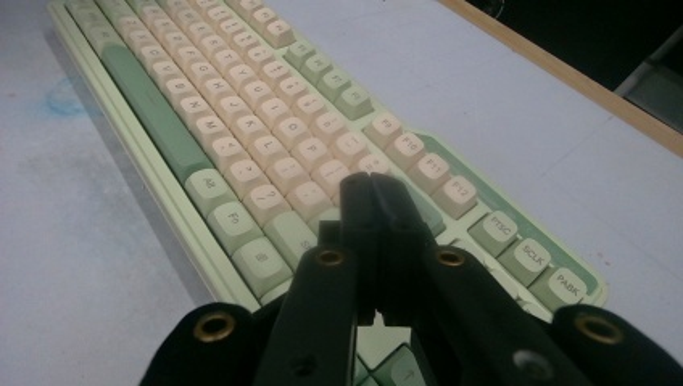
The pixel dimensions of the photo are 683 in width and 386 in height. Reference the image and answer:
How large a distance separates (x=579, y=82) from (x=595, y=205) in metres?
0.21

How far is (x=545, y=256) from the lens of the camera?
163 millimetres

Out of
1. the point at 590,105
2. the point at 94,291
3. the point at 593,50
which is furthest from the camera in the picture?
the point at 593,50

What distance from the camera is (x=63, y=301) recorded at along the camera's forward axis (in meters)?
0.15

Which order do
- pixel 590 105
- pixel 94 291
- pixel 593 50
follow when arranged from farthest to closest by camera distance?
pixel 593 50 → pixel 590 105 → pixel 94 291

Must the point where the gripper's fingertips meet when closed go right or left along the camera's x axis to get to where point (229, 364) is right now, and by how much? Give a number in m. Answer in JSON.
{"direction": "left", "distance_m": 0.025}

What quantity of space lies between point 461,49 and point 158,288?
351mm

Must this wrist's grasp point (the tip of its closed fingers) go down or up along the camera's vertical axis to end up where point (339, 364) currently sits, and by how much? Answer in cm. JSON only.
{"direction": "down", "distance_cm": 1.7}

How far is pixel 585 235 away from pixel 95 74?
1.080 ft

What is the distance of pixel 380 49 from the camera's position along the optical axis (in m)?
0.33

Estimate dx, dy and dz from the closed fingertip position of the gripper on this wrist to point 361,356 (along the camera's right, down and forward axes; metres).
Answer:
(-0.001, 0.058, 0.024)

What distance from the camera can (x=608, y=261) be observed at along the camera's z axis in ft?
0.73

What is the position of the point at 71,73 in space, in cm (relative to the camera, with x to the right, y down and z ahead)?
(-18.2, -8.1, 23.5)

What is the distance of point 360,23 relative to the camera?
1.171ft

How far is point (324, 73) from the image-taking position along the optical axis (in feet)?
0.74

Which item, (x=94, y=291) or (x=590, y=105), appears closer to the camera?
(x=94, y=291)

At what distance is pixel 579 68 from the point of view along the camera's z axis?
57.92 inches

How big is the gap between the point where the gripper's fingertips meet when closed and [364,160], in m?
0.08

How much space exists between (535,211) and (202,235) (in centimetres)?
21.2

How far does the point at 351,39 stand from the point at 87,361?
31.1 centimetres

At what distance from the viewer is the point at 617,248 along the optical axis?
23.2 cm

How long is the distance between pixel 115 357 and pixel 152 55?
6.74 inches

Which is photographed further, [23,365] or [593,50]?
[593,50]

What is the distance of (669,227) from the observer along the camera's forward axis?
0.837 feet

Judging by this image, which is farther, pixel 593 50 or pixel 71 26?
pixel 593 50

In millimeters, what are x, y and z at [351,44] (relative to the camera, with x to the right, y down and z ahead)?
(11, -140, 329)

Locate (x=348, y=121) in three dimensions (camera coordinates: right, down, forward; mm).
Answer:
(5, -43, 214)
